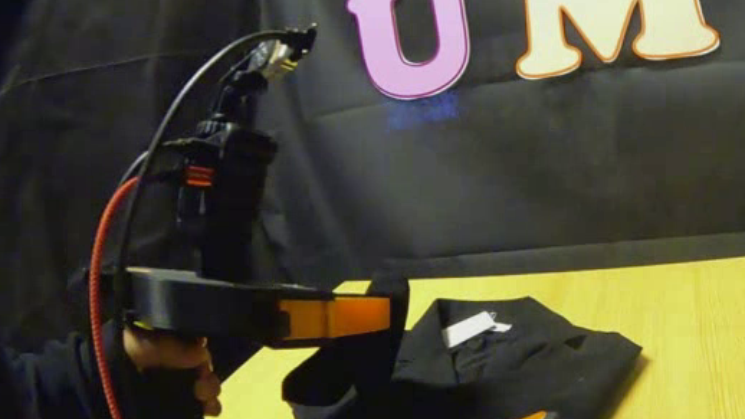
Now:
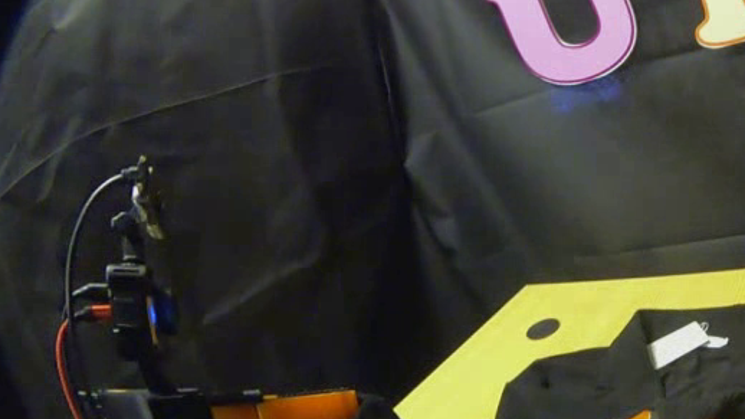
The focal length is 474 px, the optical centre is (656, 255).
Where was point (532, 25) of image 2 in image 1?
[382, 40]
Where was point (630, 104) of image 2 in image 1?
[453, 122]
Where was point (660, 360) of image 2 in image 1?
[453, 340]
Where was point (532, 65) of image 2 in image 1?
[375, 77]
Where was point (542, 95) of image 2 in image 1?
[378, 106]
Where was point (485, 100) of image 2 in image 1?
[328, 106]
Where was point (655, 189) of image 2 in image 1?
[463, 201]
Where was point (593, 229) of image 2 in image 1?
[406, 236]
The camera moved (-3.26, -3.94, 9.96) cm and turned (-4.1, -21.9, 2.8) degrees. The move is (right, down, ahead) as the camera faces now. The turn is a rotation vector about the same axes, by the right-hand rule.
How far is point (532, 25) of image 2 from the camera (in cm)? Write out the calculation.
Same point in image 1: (382, 40)
Lens distortion: too large to triangulate
Depth ~ 74.9 cm
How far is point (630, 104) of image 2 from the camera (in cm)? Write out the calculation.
Same point in image 1: (453, 122)
Lens distortion: too large to triangulate
Depth ~ 77.3 cm
